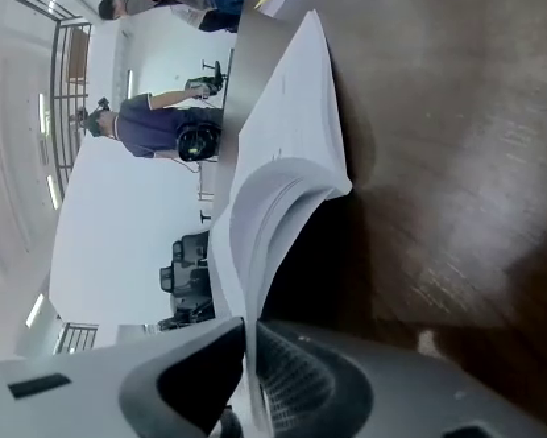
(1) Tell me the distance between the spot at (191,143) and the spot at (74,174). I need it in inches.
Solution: 89.1 in
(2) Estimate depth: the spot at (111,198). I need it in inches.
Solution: 87.3 in
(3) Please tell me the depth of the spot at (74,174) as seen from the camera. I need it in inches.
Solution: 75.6 in
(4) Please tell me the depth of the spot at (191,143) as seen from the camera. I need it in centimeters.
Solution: 120.1 cm
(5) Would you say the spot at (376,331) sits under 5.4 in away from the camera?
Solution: Yep
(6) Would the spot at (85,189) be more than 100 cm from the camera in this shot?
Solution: Yep
